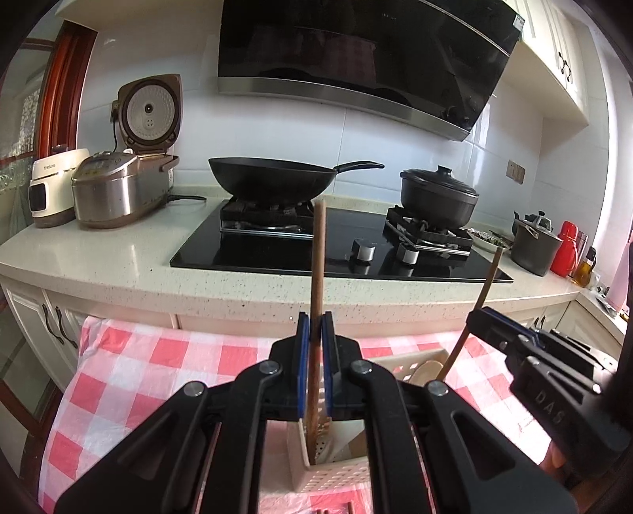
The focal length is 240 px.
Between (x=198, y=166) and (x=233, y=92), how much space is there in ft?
0.971

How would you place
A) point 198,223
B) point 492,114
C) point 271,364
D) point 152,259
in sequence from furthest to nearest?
point 492,114
point 198,223
point 152,259
point 271,364

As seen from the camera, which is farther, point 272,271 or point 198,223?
point 198,223

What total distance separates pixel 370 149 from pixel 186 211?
2.174ft

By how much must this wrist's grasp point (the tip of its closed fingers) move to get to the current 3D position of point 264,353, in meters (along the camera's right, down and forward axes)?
(-0.080, 0.110, 0.224)

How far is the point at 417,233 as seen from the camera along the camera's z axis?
57.9cm

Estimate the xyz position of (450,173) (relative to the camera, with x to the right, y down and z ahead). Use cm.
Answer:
(38.4, -24.7, 59.0)

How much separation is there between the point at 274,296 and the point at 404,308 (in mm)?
203

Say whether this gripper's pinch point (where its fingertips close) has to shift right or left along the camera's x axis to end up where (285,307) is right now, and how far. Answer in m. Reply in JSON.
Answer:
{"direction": "left", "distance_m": 0.042}

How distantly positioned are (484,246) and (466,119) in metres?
0.475

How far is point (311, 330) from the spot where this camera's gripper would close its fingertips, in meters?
0.018

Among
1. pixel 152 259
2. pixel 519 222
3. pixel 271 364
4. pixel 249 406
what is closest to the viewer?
pixel 249 406

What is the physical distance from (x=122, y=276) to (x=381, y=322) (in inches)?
17.03

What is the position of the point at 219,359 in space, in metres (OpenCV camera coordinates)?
(-0.144, 0.149, 0.326)

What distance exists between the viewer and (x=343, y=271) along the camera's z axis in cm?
42.9

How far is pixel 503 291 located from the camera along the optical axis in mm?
452

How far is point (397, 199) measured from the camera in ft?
3.051

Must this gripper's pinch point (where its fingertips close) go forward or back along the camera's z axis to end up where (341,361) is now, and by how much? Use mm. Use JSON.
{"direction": "back", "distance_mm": 49}

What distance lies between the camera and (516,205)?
101.8 centimetres

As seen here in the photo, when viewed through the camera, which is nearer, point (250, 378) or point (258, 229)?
point (250, 378)

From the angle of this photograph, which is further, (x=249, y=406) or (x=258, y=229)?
(x=258, y=229)

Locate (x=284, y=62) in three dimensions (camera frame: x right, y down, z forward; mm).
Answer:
(-89, -572, 530)

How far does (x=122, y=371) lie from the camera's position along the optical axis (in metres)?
0.249

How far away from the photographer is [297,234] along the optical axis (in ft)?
1.735

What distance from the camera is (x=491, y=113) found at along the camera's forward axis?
778 mm

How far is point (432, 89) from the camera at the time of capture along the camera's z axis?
0.589 m

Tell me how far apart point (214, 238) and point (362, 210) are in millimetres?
596
